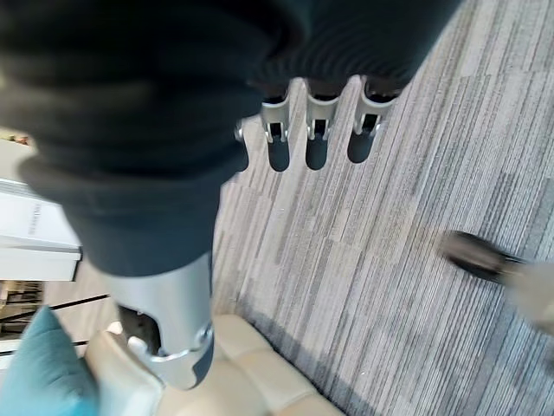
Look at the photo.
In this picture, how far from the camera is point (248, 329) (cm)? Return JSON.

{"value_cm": 87.7}

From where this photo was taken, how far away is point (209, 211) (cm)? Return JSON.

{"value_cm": 7.3}

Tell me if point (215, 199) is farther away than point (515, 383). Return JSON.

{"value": false}

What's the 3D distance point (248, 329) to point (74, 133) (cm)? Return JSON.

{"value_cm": 90.3}

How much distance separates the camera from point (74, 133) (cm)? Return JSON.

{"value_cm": 5.1}

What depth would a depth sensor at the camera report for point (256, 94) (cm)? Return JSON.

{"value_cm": 6.5}

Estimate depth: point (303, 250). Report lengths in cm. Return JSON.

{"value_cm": 81.0}

